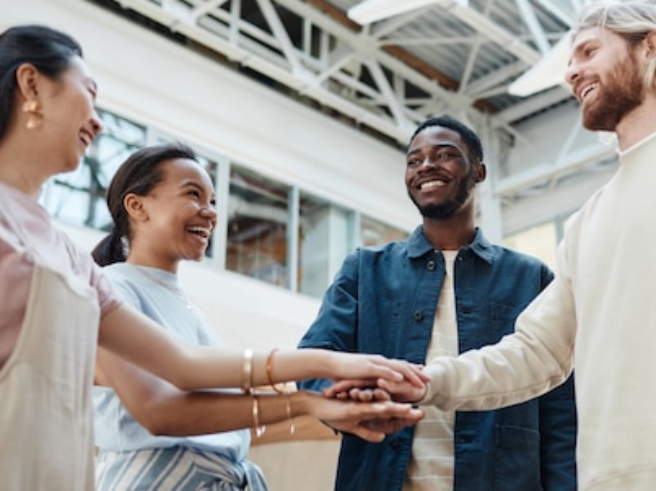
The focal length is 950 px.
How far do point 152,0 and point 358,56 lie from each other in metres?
2.30

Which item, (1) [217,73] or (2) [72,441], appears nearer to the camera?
(2) [72,441]

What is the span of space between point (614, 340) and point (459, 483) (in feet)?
2.09

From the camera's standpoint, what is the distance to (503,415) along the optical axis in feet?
7.18

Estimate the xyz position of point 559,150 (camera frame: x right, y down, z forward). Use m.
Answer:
(2.79, -1.15, 11.38)

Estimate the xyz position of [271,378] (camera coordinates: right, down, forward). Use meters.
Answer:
(-0.11, 0.26, 1.90)

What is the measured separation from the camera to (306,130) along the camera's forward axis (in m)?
10.3

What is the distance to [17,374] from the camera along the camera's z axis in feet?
4.29

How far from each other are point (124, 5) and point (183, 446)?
7241mm

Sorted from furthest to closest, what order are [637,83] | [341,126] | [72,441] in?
[341,126]
[637,83]
[72,441]

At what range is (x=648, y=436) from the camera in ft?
4.85

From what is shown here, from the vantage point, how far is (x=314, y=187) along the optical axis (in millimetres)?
10098

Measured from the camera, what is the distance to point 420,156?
8.38 ft

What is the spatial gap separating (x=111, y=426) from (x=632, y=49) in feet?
4.28

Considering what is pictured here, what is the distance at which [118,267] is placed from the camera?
6.98ft

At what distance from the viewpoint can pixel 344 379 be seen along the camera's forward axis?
202cm

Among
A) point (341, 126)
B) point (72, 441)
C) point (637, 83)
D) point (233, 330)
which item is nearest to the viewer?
point (72, 441)

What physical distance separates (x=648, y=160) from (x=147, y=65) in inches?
303

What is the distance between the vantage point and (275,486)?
5673 mm

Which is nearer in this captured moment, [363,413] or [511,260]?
[363,413]

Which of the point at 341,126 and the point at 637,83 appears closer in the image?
the point at 637,83

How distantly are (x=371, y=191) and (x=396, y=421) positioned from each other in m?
8.74

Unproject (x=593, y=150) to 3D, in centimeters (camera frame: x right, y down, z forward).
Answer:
(294, -106, 1044)
